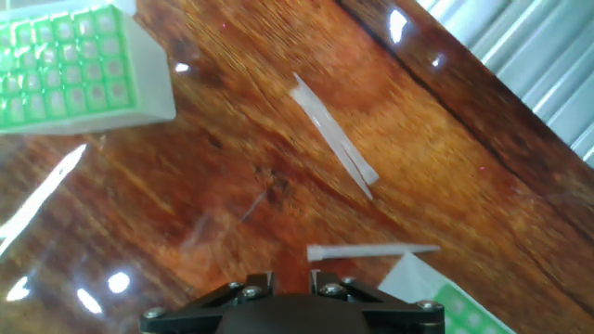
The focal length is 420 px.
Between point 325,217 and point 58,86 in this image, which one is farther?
point 325,217

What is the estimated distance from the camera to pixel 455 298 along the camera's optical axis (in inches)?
13.85

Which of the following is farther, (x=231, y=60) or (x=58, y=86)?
(x=231, y=60)

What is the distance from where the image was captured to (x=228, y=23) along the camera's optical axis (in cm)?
46.9

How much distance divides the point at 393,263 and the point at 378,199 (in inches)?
3.00

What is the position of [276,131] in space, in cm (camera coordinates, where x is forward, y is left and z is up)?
(47.3, 2.7, 3.6)

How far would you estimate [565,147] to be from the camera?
0.484 meters

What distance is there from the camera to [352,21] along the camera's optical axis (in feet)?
1.553

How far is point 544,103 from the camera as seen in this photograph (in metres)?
0.482

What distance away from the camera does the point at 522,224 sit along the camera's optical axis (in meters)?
0.483

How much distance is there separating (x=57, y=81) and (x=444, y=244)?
417 mm

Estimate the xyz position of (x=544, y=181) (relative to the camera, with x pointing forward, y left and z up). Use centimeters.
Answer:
(48.3, -28.0, -2.1)

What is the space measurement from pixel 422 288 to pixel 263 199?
8.19 inches

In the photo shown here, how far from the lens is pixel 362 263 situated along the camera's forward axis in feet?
1.569

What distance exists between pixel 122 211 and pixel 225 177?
0.392ft

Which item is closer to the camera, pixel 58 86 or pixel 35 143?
pixel 58 86

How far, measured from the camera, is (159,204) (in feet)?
1.541

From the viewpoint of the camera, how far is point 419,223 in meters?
0.480

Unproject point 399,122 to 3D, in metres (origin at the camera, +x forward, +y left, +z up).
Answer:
(0.477, -0.113, 0.047)

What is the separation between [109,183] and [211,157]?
4.56 inches

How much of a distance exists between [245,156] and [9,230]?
0.892 feet
